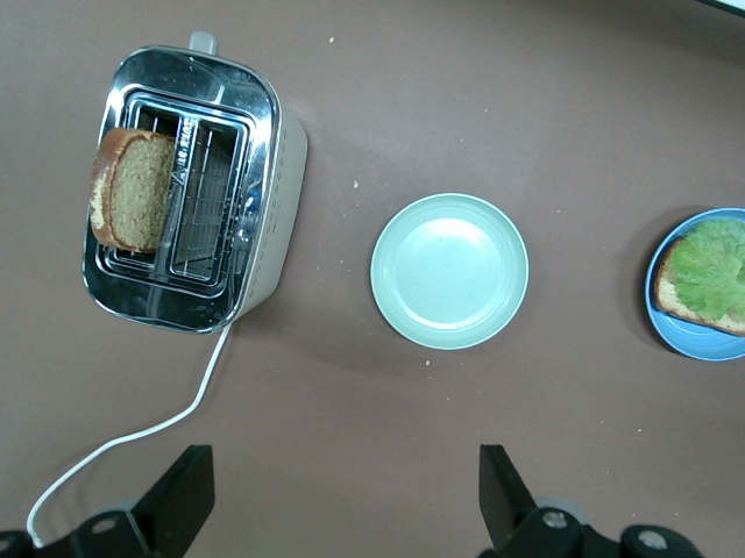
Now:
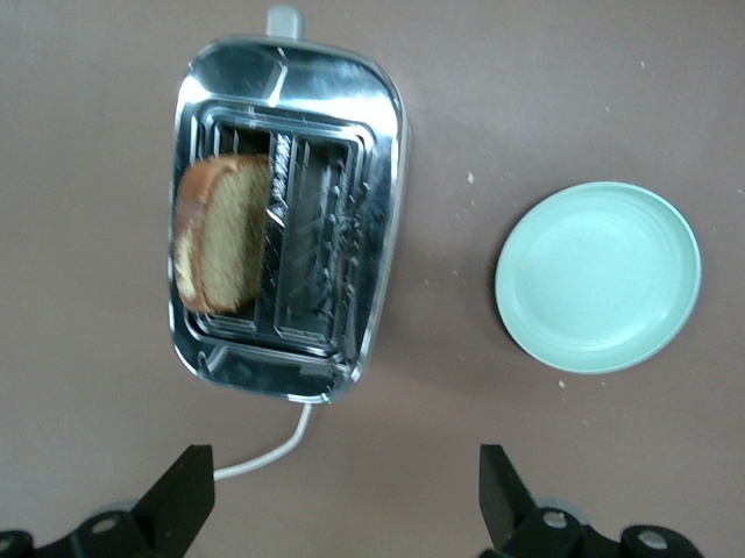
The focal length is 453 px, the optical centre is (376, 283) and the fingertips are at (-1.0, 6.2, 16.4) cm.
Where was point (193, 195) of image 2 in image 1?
[111, 149]
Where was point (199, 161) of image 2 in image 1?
[120, 129]
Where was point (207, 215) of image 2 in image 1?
[121, 166]
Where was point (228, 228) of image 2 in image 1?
[139, 184]
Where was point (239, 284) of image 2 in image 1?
[145, 233]
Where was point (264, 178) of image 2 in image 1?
[174, 152]
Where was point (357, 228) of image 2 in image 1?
[240, 194]
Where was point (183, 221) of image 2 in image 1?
[100, 168]
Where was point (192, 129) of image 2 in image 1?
[118, 108]
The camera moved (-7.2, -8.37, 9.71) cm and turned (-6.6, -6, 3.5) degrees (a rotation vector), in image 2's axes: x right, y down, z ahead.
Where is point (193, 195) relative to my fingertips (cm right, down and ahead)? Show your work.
In image 1: (111, 149)
Lens distortion: small
Corrected for the turn = (111, 149) rotated by (6.6, 6, -3.5) degrees = (154, 114)
Parallax in y = 114 − 195 = -81 px
Pixels from centre = 114 − 283 = -169 px
Depth = (focal length × move down − pixels from centre × move ahead) ÷ parallax = (453 × (-8.37) − (-169) × 9.71) ÷ (-81) = (-3791.61 − (-1640.99)) ÷ (-81) = -2150.62 ÷ (-81) = 26.6 cm
Right of the camera = (x − centre x) × depth ÷ focal length = (193 − 376) × 26.6 ÷ 453 = -10.7 cm
Down from the camera = (y − centre y) × depth ÷ focal length = (195 − 283) × 26.6 ÷ 453 = -5.2 cm
From the fingertips = (right, down, depth) − fingertips = (-10.7, -5.2, 26.6) − (-1.0, 6.2, 16.4) = (-9.7, -11.4, 10.2) cm
Between the fingers? no
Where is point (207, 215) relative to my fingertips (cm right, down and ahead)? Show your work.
In image 1: (121, 166)
Lens distortion: small
Corrected for the turn = (121, 166) rotated by (6.6, 6, -3.5) degrees = (165, 131)
Parallax in y = 131 − 215 = -84 px
Pixels from centre = 131 − 283 = -152 px
Depth = (focal length × move down − pixels from centre × move ahead) ÷ parallax = (453 × (-8.37) − (-152) × 9.71) ÷ (-84) = (-3791.61 − (-1475.92)) ÷ (-84) = -2315.69 ÷ (-84) = 27.6 cm
Right of the camera = (x − centre x) × depth ÷ focal length = (207 − 376) × 27.6 ÷ 453 = -10.3 cm
Down from the camera = (y − centre y) × depth ÷ focal length = (215 − 283) × 27.6 ÷ 453 = -4.1 cm
From the fingertips = (right, down, depth) − fingertips = (-10.3, -4.1, 27.6) − (-1.0, 6.2, 16.4) = (-9.3, -10.3, 11.2) cm
Between the fingers? no
